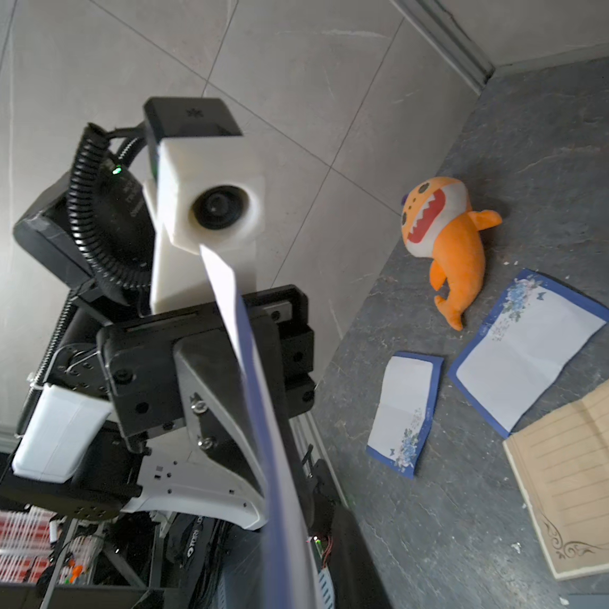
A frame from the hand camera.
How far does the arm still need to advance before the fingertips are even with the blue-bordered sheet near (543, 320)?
Around 316 mm forward.
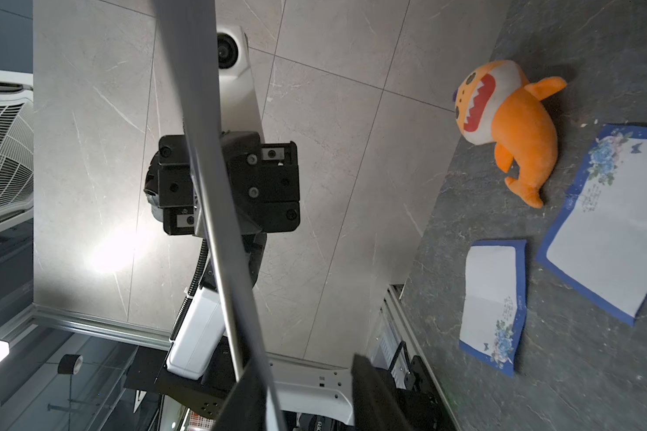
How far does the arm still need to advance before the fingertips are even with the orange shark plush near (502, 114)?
Around 362 mm forward.
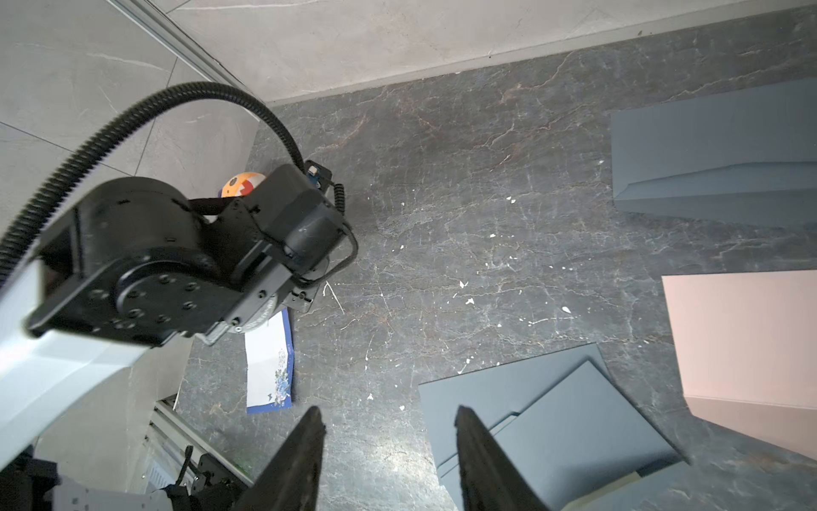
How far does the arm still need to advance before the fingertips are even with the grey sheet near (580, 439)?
Around 129 mm forward.
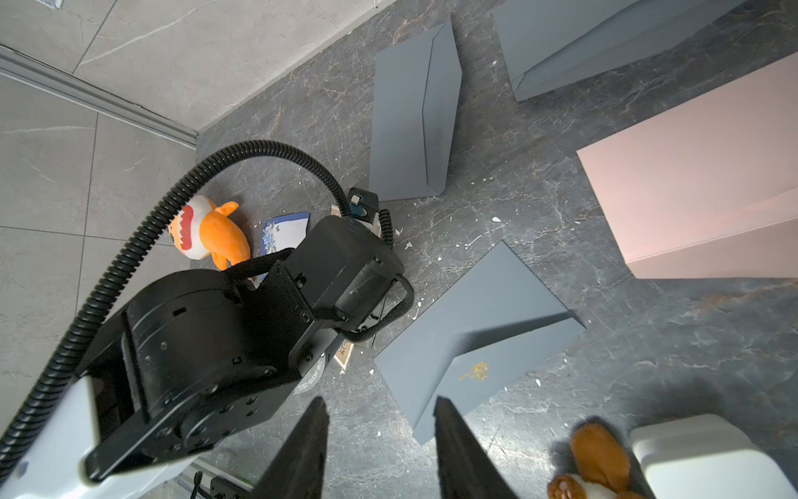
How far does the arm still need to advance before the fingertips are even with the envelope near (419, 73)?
Around 382 mm forward.
